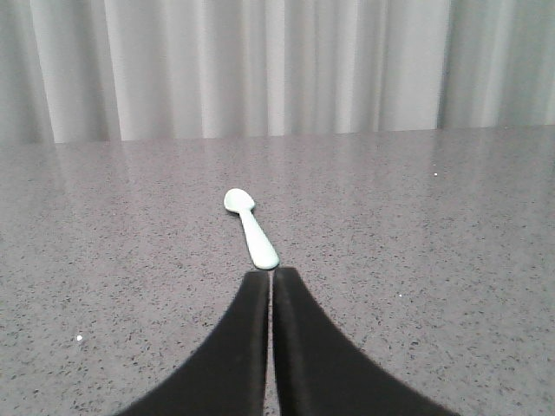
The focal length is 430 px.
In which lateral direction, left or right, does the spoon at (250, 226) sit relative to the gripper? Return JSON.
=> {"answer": "left"}
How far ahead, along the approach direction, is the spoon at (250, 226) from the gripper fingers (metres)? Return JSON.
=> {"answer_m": 0.269}
